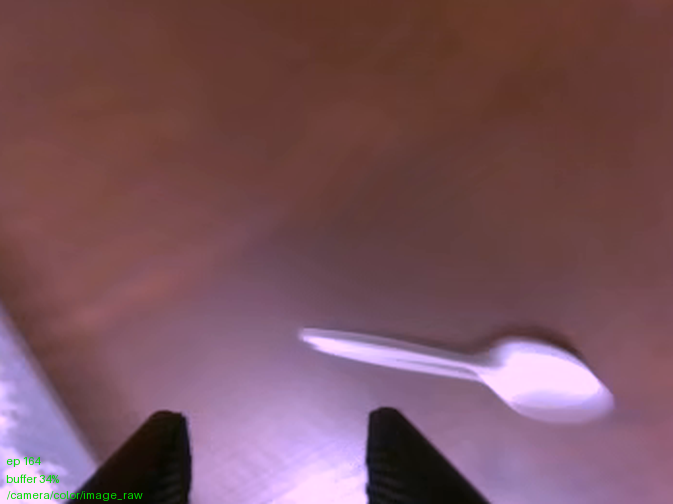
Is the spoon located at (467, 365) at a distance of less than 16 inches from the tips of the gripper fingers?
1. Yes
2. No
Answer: 1
